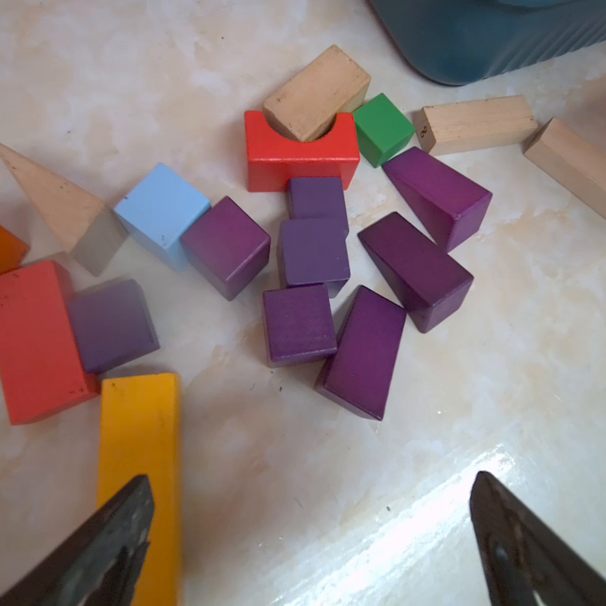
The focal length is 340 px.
The gap between the jaw tips and the long purple brick near <446, 198> is about 16 cm.
I can touch the teal storage bin near <463, 41> with my fingertips by moving 9 cm right, 12 cm up and 18 cm forward.
Right now, the yellow block near <140, 400> is 8 cm from the gripper tips.
